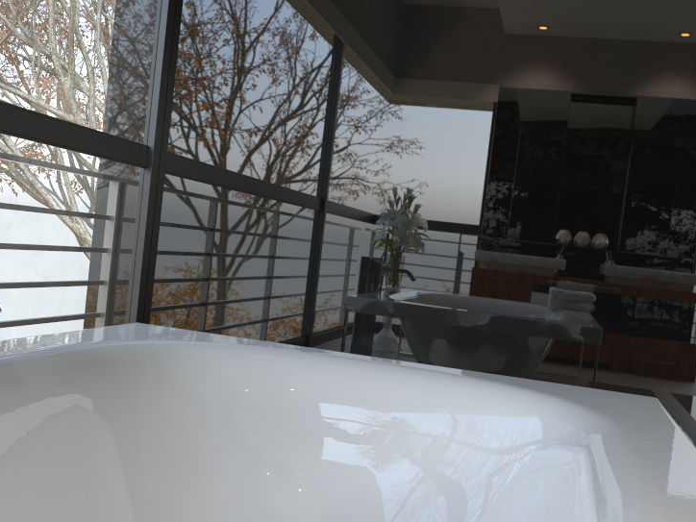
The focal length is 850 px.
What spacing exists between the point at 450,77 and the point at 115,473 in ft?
6.91

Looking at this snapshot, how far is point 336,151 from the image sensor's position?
336cm

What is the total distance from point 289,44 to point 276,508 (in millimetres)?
2086

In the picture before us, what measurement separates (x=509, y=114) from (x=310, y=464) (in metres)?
1.77

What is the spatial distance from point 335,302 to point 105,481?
1.77 metres

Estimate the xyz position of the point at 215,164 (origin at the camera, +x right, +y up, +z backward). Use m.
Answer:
(-0.54, 0.39, -3.48)

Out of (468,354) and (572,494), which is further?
(468,354)

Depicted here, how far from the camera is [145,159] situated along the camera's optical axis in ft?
11.3

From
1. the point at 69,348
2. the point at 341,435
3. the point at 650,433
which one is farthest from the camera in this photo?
the point at 341,435

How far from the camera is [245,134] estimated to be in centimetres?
345

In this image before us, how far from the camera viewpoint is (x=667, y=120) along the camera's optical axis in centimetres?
307

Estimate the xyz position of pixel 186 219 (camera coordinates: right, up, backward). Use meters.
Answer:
(-0.67, 0.17, -3.50)

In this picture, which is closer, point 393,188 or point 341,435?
point 341,435

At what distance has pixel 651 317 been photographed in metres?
3.07

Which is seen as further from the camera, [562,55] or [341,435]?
[562,55]

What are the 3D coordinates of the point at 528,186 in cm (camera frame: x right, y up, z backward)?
(67, 27, -318)

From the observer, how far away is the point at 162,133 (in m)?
3.53

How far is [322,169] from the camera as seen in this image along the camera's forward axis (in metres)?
3.37

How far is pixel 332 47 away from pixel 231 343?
169 centimetres

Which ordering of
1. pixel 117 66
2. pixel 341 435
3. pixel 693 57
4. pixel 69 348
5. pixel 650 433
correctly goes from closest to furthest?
pixel 650 433, pixel 69 348, pixel 341 435, pixel 693 57, pixel 117 66

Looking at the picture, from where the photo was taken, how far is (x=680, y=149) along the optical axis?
3.06 metres

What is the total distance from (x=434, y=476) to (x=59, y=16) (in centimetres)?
1770

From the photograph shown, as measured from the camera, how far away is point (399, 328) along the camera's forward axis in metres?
3.29
